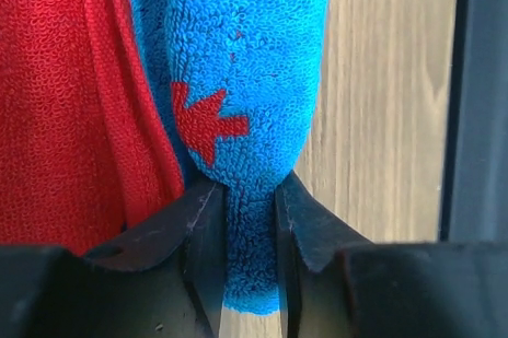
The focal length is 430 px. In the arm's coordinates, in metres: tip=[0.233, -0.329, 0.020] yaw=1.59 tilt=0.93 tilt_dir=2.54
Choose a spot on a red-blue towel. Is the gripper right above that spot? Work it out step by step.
Red-blue towel: pixel (33, 84)
Going straight down, the gripper lands at: (231, 162)
Gap right in the picture ≈ -0.064 m
Gap up in the picture ≈ 0.033 m
Picture right, in the arm's axes = (cos(yaw), sin(yaw)) = (cos(1.59), sin(1.59)) = (-0.019, 1.000)
Picture up, in the arm's axes = (-sin(yaw), cos(yaw)) = (-1.000, -0.019)
Move = gap right · picture right + gap up · picture up = -0.064 · (-0.019, 1.000) + 0.033 · (-1.000, -0.019) = (-0.032, -0.065) m
Goal = tip + move = (0.233, -0.329) + (-0.032, -0.065) = (0.201, -0.394) m
Distance to move = √((-0.032)² + (-0.065)²) = 0.072 m
Lined up (within 0.02 m)? 0.072 ≥ 0.02, so no
